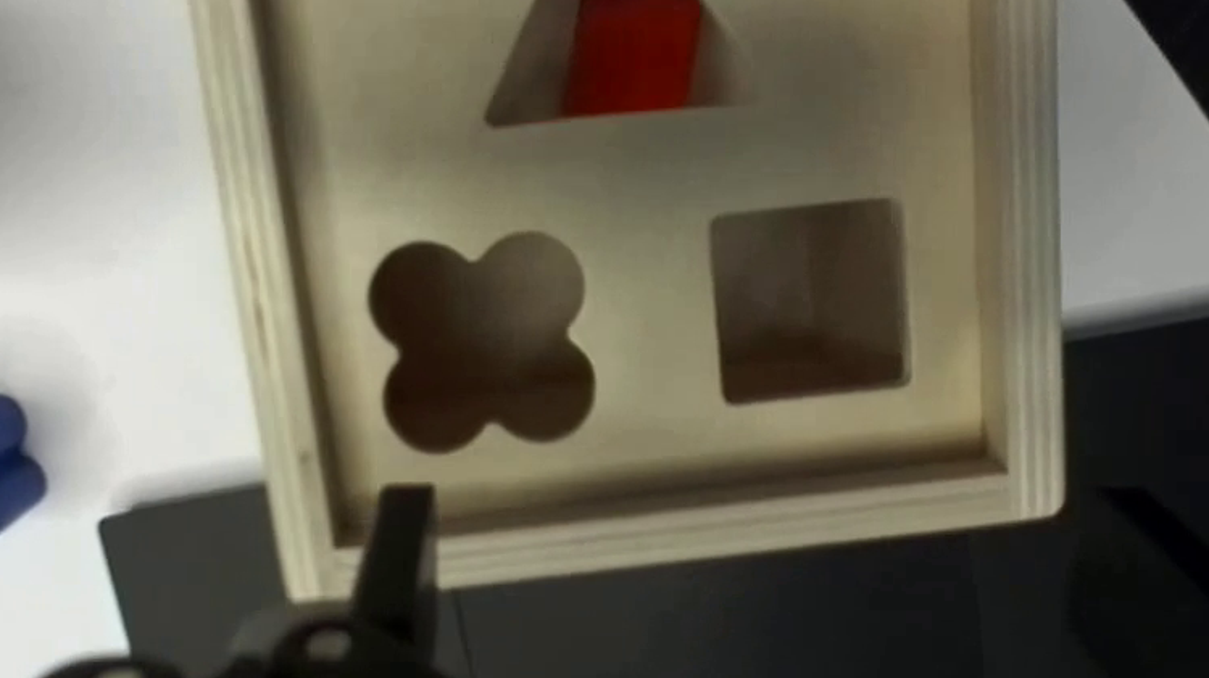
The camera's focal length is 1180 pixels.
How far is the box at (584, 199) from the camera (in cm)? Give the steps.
True size ≈ 14.0 cm
Endpoints: (225, 204), (1055, 193)
Size in pixels = √((1055 - 225)² + (204 - 193)²) = 830 px
Distance from the camera = focal length · true size / size in pixels = 1180 · 14.0 / 830 = 19.9 cm
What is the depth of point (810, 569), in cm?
35.4
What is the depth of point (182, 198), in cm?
33.0
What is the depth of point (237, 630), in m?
0.352
